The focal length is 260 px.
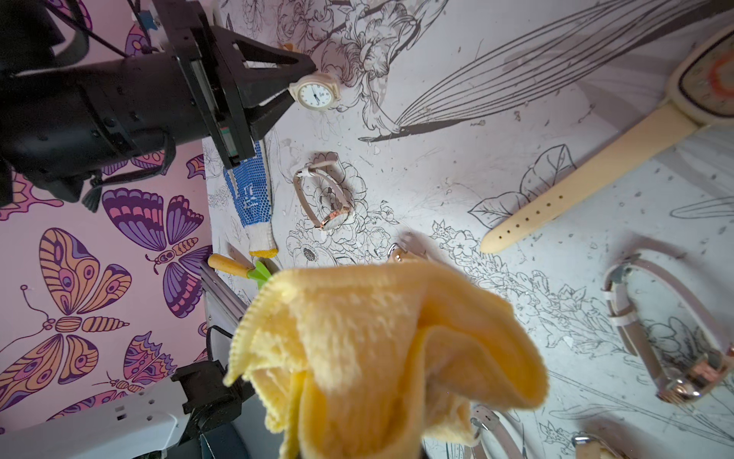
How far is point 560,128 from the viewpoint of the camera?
0.147 metres

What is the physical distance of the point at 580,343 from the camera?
16.2cm

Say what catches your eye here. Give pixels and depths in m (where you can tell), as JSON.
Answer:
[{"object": "yellow cloth", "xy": [381, 342]}, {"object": "watch", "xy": [315, 93], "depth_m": 0.213}]

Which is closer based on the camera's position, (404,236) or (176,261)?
(404,236)

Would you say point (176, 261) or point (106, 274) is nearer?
point (106, 274)

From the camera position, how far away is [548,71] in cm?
14.6

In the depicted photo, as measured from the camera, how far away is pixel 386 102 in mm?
217

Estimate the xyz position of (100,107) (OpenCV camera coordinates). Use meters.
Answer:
(-0.157, -0.066, 0.155)

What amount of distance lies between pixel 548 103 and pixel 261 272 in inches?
16.22

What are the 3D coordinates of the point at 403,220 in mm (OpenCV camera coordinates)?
(38, -3, 229)

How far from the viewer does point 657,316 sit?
13.7cm

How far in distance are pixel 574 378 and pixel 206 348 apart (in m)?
0.840

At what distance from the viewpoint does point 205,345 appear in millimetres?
725

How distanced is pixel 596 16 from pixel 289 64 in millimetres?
204

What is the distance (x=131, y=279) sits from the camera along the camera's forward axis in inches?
21.33

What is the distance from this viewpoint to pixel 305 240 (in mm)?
333

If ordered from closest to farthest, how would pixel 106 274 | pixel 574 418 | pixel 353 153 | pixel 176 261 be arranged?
pixel 574 418 < pixel 353 153 < pixel 106 274 < pixel 176 261

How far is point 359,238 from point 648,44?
0.726ft
